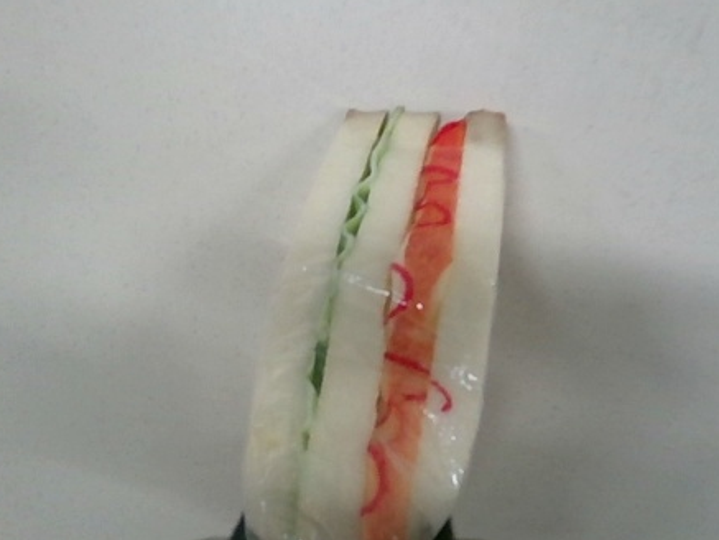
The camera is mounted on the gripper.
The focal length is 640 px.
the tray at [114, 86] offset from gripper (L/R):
left by 0.075 m
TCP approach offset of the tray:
0.048 m
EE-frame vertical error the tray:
up by 0.112 m
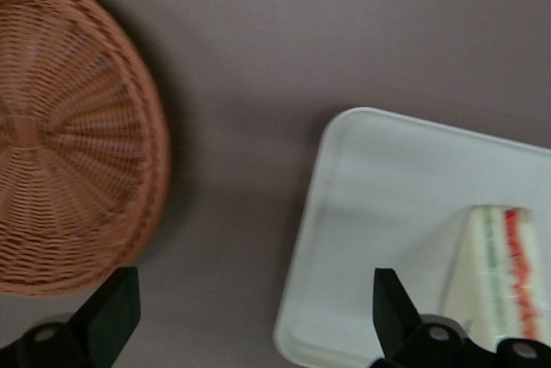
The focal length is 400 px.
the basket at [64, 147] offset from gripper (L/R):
left by 0.194 m
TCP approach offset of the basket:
0.207 m
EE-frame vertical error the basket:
up by 0.016 m
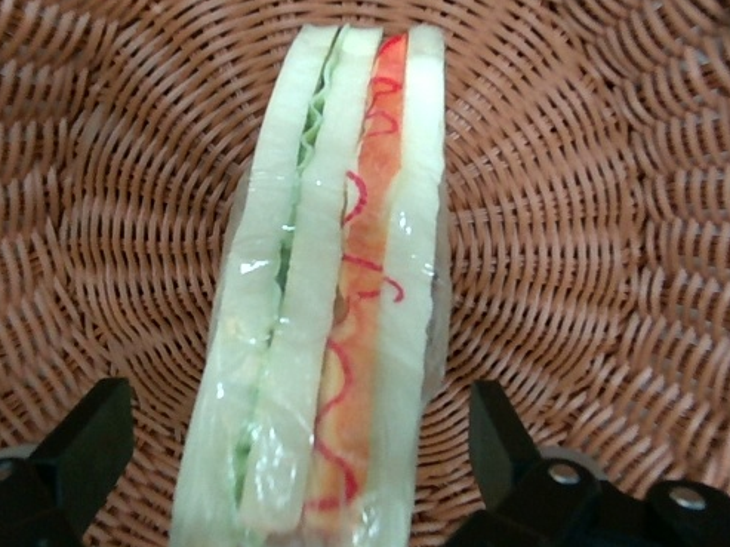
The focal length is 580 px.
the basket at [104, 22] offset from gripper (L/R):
left by 0.072 m
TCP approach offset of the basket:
0.054 m
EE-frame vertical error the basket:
up by 0.108 m
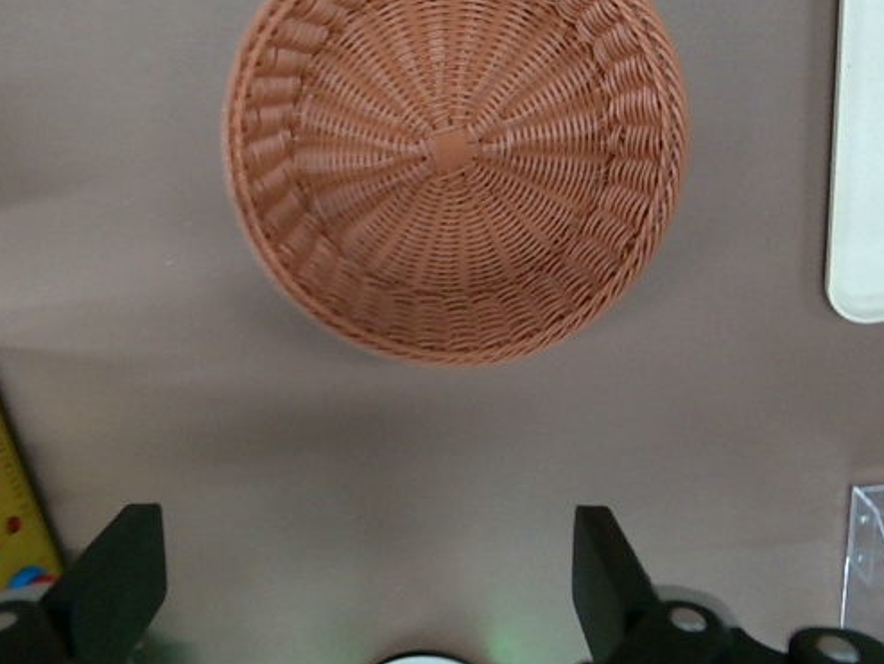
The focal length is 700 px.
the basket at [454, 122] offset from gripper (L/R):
right by 0.033 m
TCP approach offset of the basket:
0.333 m
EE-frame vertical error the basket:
up by 0.114 m
